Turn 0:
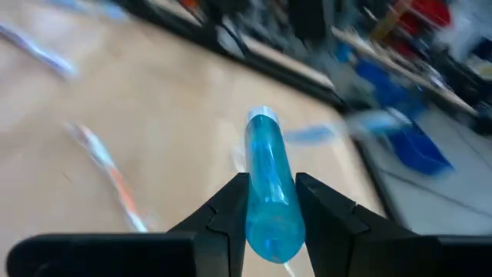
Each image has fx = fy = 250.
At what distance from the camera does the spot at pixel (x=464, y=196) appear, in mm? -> around 2769 mm
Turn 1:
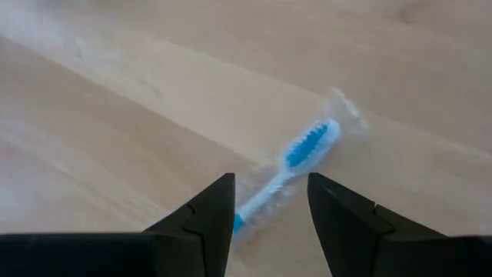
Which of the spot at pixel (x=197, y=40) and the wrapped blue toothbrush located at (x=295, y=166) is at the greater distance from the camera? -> the spot at pixel (x=197, y=40)
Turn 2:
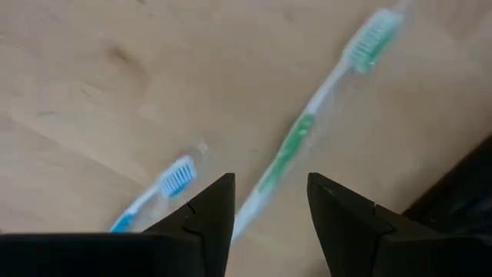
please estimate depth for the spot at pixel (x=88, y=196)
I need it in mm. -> around 182 mm
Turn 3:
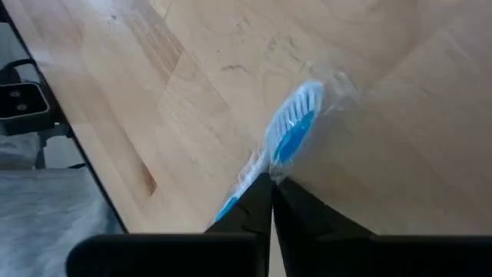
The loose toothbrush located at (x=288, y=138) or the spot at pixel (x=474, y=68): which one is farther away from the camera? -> the loose toothbrush located at (x=288, y=138)
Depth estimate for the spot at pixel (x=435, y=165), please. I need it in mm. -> around 74 mm
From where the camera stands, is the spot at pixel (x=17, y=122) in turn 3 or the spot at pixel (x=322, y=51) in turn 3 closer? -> the spot at pixel (x=322, y=51) in turn 3
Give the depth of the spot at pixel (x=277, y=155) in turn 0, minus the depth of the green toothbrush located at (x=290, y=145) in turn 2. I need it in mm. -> -63 mm
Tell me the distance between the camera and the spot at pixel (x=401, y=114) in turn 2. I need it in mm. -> around 168 mm
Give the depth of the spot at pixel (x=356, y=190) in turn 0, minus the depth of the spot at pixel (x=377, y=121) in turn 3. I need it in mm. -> 342 mm
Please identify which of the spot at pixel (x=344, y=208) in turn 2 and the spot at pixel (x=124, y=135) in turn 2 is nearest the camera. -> the spot at pixel (x=344, y=208) in turn 2
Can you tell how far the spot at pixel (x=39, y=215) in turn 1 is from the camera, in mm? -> around 180 mm
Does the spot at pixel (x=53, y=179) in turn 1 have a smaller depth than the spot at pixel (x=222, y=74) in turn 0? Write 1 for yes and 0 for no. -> 1
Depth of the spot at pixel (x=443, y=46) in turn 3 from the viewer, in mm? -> around 66 mm
